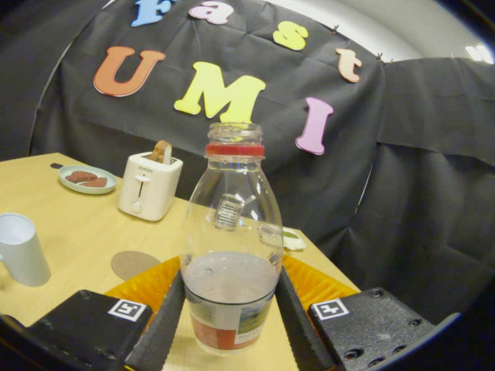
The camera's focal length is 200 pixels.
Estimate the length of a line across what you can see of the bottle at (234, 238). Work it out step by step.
Real span ≈ 5.3 cm
Endpoints: (183, 238), (282, 238)
Span in the image = 282 - 183 = 99 px
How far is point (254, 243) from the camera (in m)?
0.095
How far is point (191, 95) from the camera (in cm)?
78.9
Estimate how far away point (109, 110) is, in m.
0.746
